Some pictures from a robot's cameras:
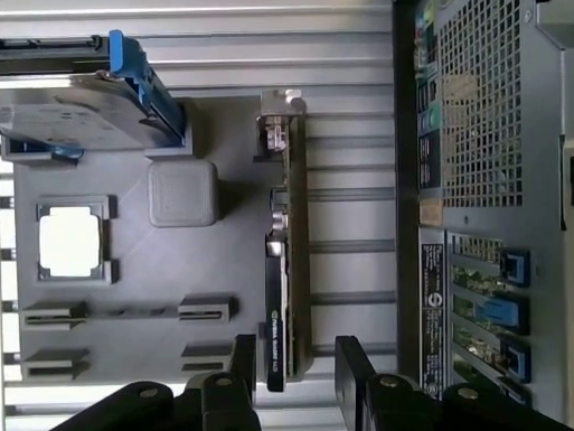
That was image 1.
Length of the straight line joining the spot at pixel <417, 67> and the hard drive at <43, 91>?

236 mm

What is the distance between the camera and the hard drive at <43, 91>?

180 mm

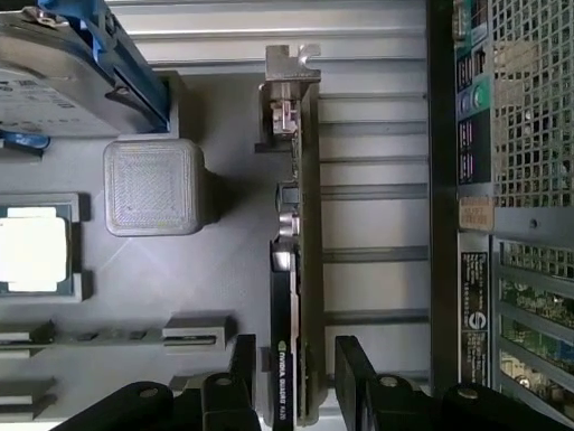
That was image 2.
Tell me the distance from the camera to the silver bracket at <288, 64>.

150 mm

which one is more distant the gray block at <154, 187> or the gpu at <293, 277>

the gpu

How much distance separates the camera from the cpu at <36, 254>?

247 mm

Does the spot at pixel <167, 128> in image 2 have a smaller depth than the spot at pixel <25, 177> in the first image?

yes

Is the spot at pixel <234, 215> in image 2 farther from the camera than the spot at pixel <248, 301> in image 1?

no

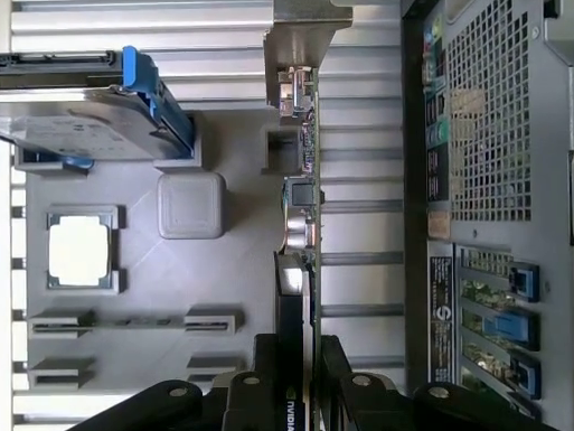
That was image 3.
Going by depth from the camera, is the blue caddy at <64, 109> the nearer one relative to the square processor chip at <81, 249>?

yes

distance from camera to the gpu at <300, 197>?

157 mm

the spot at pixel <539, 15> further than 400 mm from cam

no

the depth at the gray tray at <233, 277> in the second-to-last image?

269 mm

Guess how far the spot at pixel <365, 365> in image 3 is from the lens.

335 mm

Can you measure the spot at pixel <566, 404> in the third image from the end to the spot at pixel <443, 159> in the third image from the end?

151 mm

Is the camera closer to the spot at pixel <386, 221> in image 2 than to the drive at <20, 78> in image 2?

no

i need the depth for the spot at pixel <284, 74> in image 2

150 mm

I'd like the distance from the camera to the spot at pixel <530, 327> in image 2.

223 mm

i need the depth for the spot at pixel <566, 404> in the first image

170 mm

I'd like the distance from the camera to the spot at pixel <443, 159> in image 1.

277 mm

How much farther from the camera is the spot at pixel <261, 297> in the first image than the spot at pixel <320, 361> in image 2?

55 mm

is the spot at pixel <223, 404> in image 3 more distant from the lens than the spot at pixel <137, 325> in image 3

no

